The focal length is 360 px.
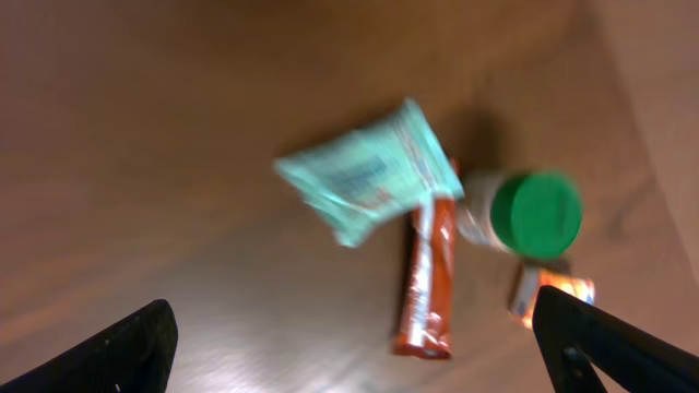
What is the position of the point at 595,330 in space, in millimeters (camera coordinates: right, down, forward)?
(51, 27, 71)

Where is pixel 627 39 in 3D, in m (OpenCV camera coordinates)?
(0.310, -0.171, 0.386)

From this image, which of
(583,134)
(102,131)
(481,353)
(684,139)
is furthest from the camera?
(684,139)

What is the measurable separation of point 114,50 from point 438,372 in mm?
388

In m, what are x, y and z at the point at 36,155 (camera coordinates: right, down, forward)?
(-0.219, -0.028, 0.248)

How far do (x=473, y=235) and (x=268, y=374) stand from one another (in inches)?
8.38

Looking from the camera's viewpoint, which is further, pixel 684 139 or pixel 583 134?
pixel 684 139

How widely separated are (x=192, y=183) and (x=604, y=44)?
43.9cm

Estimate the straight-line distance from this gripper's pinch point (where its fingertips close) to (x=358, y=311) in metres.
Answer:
0.231

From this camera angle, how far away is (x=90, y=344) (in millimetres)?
67

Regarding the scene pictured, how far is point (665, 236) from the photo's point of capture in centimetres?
41.1

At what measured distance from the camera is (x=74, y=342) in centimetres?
25.7

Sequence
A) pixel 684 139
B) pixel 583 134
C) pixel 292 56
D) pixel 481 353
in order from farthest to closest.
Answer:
pixel 684 139
pixel 583 134
pixel 481 353
pixel 292 56

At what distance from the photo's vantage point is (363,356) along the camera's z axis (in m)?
0.318

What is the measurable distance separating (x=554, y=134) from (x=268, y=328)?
338 mm

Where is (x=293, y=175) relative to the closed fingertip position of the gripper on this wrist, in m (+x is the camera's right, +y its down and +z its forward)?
(-0.043, -0.051, 0.192)

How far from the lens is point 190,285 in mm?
277

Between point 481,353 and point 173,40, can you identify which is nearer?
point 173,40

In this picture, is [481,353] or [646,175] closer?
[481,353]

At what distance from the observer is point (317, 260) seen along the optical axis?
11.97 inches

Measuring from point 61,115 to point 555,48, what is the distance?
445 mm

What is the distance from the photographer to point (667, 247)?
41.3 cm

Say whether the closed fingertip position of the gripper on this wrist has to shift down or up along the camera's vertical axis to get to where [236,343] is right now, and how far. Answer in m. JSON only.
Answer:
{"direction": "down", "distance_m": 0.086}

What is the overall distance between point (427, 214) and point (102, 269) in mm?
257

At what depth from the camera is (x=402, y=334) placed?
0.310 meters

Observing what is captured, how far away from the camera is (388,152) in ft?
0.957

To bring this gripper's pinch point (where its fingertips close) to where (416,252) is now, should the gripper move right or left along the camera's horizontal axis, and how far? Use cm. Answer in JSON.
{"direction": "right", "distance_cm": 6.1}
